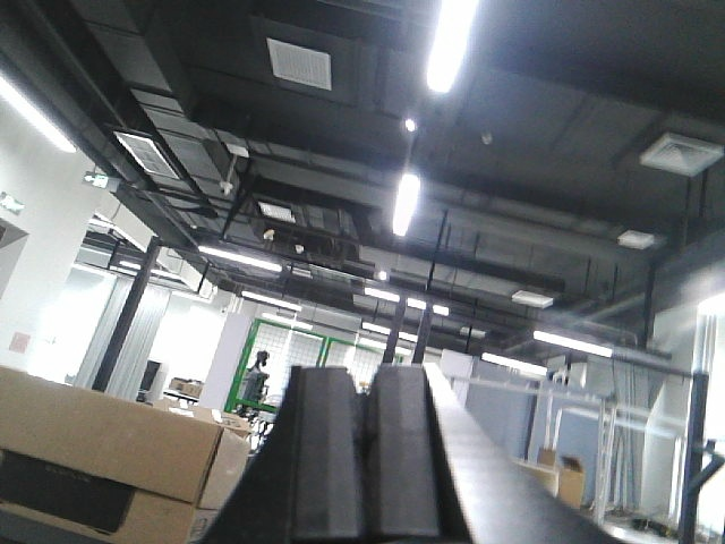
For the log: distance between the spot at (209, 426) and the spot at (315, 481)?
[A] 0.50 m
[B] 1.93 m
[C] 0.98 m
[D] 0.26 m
C
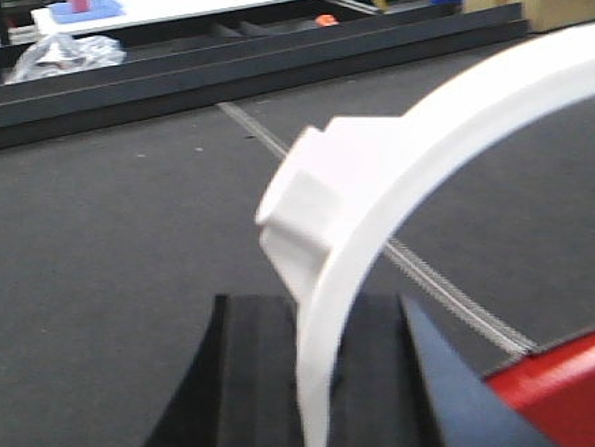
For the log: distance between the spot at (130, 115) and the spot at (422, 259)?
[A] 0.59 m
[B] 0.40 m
A
